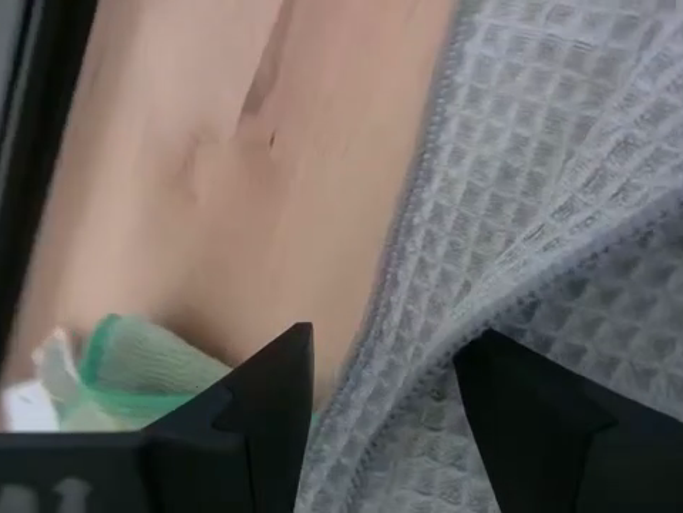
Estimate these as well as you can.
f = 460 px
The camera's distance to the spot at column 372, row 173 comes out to 13.0cm.
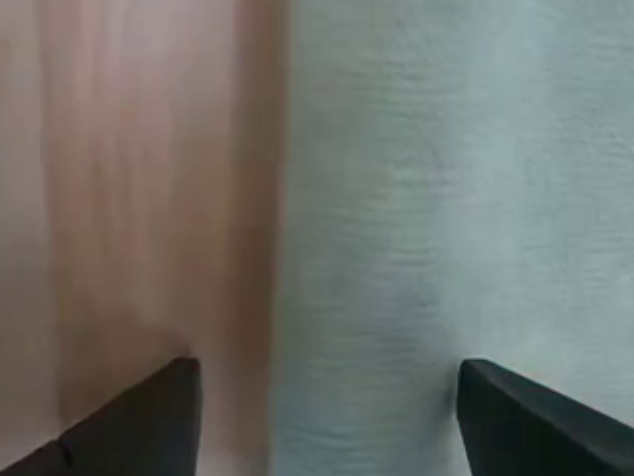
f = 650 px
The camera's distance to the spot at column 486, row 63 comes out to 11.5cm.
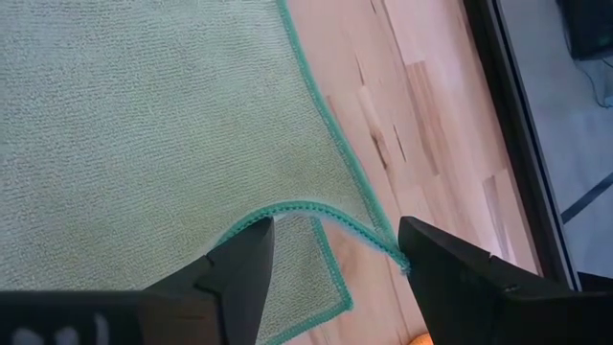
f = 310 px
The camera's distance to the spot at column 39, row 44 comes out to 14.5cm.
